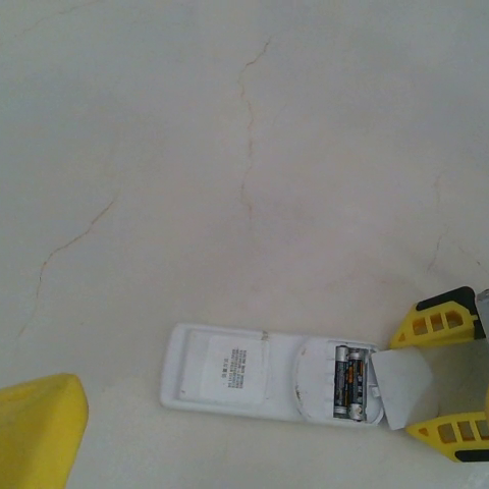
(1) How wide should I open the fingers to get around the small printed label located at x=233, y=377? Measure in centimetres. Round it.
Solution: 4 centimetres.
